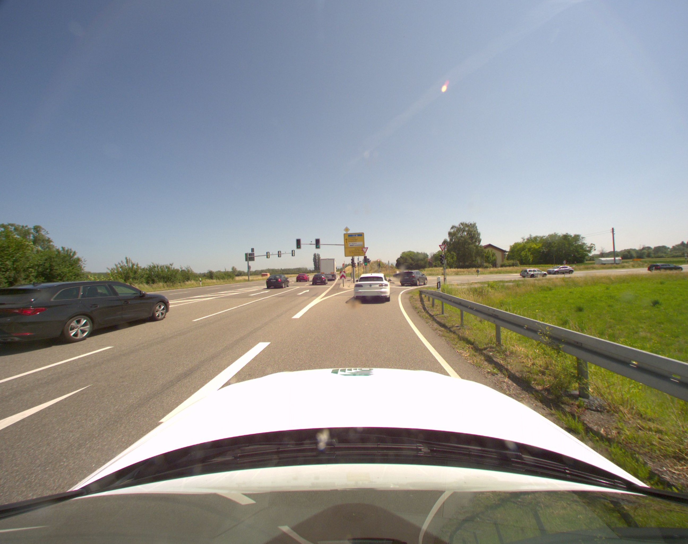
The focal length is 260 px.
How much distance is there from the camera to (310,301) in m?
13.7

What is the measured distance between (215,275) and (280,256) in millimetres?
13776

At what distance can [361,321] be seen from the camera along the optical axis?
312 inches

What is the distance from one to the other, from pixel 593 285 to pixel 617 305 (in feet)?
52.9

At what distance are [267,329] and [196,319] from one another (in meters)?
3.73

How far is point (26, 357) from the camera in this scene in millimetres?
5127

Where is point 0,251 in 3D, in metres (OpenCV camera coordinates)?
(-22.32, -1.22, 16.50)

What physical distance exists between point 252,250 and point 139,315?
50127mm

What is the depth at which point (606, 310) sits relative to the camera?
16.8m

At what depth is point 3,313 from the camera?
491cm

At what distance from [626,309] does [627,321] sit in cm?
442

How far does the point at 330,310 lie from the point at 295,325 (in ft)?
10.2

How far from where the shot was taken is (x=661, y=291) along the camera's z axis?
23.0 meters

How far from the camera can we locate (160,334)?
677 centimetres

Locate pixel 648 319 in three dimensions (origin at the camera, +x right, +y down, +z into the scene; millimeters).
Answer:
(16511, 2667, 14202)

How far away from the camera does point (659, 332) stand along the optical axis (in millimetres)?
11406

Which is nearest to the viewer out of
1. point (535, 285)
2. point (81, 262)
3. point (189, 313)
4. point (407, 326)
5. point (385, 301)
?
point (407, 326)

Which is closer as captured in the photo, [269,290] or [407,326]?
[407,326]

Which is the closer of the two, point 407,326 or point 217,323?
point 407,326

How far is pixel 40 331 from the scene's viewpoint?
5330mm

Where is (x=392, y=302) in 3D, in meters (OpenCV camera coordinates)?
(2.10, 1.53, 12.26)

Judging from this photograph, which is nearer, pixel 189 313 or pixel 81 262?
pixel 189 313

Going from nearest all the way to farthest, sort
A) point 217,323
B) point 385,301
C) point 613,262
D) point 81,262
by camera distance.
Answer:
1. point 217,323
2. point 385,301
3. point 81,262
4. point 613,262
